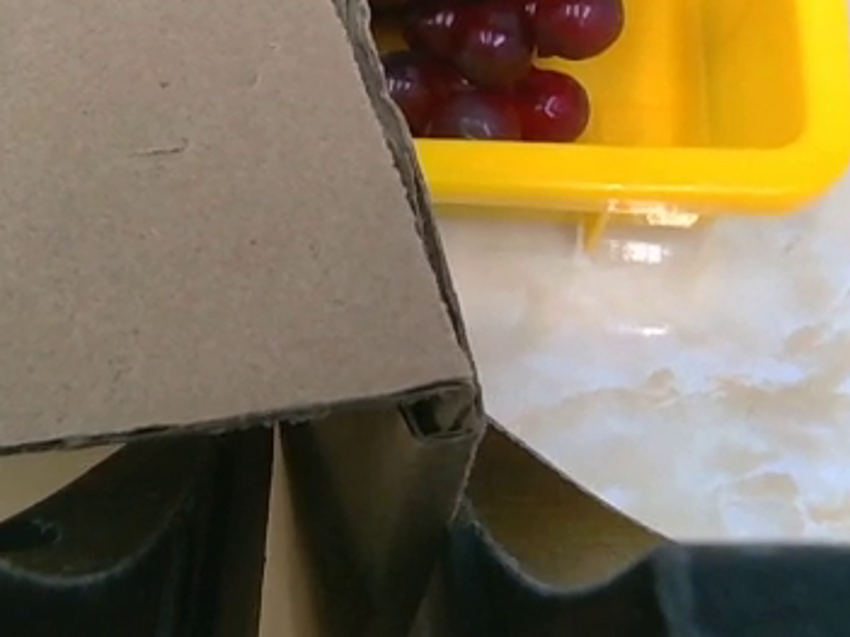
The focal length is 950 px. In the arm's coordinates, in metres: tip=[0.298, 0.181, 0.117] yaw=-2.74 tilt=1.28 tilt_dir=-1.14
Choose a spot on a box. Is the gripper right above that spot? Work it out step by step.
Box: at (27, 362)
Going straight down, the gripper lands at: (334, 352)
Gap right in the image ~ -0.014 m
Gap up in the image ~ -0.021 m
Image right, in the arm's axes = (cos(yaw), sin(yaw)) = (cos(-2.74), sin(-2.74)) = (-0.920, -0.391)
Image up, in the arm's axes = (-sin(yaw), cos(yaw)) = (0.391, -0.920)
Move = gap right * image right + gap up * image up = -0.014 * (-0.920, -0.391) + (-0.021) * (0.391, -0.920) = (0.005, 0.025) m
Target = tip + move = (0.298, 0.181) + (0.005, 0.025) = (0.303, 0.206) m
Distance to move = sqrt(0.005**2 + 0.025**2) = 0.025 m
Lined up (within 0.02 m)? 0.025 >= 0.02, so no
